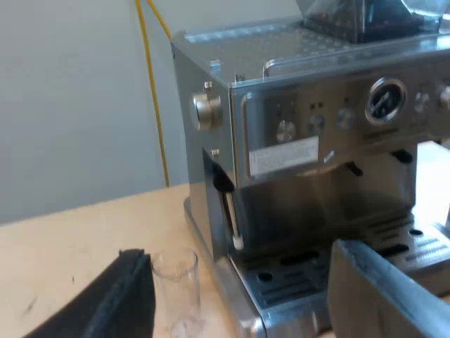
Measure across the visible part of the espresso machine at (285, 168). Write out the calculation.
True size: about 32.2 cm
Edges: (188, 168), (415, 168)
Size in pixels = 415 - 188 = 227 px
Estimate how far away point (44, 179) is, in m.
1.129
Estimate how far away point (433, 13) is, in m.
0.445
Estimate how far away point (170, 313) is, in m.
0.494
